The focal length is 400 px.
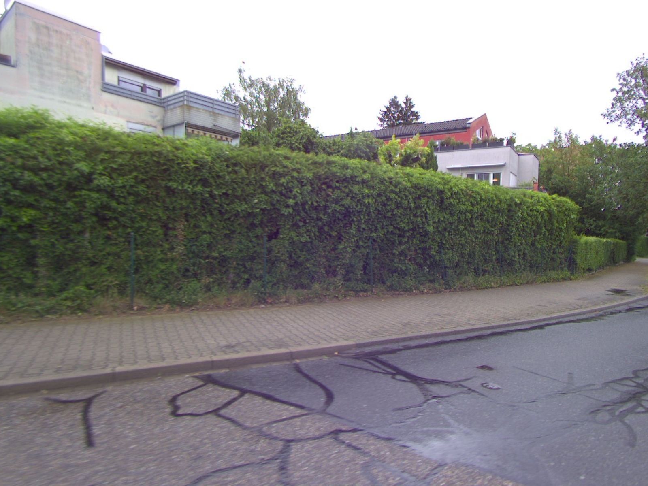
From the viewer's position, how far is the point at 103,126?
7.39 metres

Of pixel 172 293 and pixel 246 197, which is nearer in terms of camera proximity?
pixel 172 293

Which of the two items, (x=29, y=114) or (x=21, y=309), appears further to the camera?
(x=29, y=114)

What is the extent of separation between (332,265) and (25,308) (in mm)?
5622

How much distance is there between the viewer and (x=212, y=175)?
7652 millimetres

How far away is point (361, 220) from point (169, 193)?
4211 millimetres

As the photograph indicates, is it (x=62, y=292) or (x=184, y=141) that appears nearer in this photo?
(x=62, y=292)

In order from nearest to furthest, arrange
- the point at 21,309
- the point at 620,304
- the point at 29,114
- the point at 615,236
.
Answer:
the point at 21,309 → the point at 29,114 → the point at 620,304 → the point at 615,236

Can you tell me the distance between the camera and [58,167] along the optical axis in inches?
259

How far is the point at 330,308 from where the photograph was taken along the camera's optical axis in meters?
7.70

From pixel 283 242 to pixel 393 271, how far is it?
10.8 feet

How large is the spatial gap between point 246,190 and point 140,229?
1.99 m

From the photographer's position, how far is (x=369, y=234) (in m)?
9.66

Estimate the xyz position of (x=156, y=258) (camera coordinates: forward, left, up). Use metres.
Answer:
(7.56, 3.08, -0.27)

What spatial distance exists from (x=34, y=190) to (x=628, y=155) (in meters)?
25.9

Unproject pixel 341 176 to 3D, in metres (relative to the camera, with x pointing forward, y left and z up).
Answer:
(8.87, -0.40, 1.42)

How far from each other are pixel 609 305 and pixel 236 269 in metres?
9.33

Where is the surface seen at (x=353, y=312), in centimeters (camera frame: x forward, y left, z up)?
(750, -57, -127)

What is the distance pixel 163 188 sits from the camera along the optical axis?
24.2 feet

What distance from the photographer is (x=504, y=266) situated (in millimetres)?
13177

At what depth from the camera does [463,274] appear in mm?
11660

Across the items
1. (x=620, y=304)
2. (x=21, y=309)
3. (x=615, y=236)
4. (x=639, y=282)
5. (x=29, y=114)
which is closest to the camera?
(x=21, y=309)

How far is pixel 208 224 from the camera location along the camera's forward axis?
25.6ft
